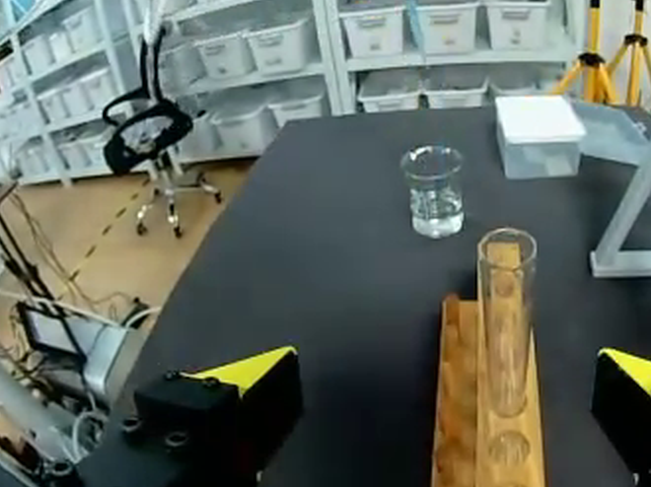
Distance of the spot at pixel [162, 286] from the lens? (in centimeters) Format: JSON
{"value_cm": 176.1}
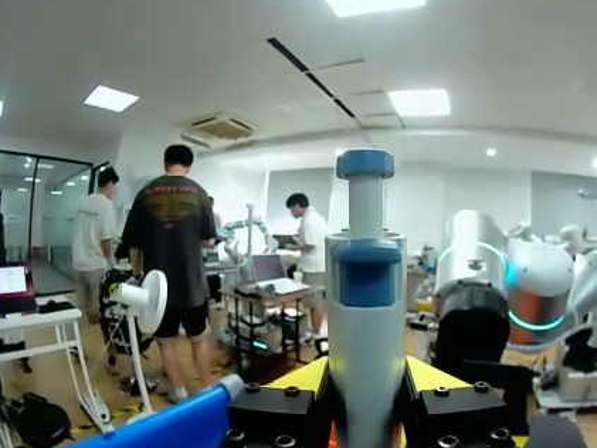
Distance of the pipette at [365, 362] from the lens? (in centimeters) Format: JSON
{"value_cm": 8.6}
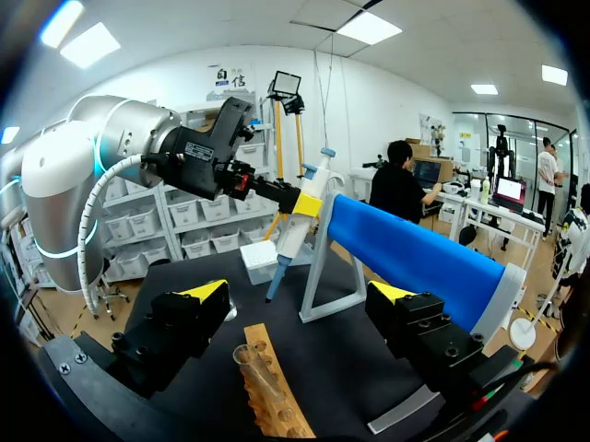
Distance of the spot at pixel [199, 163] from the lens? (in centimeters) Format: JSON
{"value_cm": 17.0}
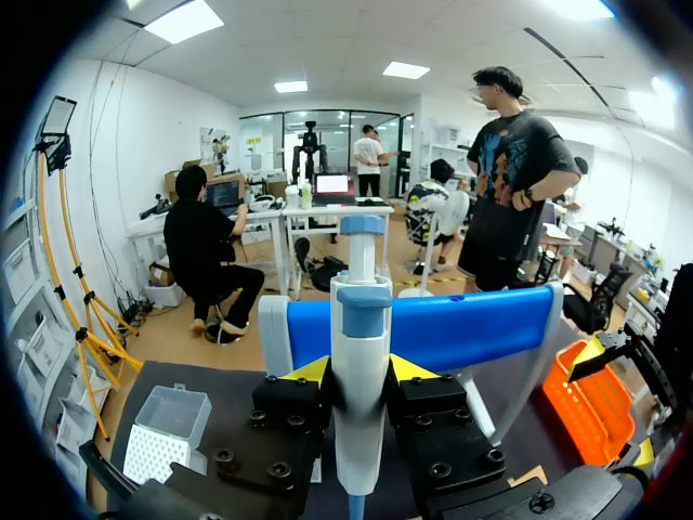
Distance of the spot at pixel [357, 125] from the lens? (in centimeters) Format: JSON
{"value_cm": 475.0}
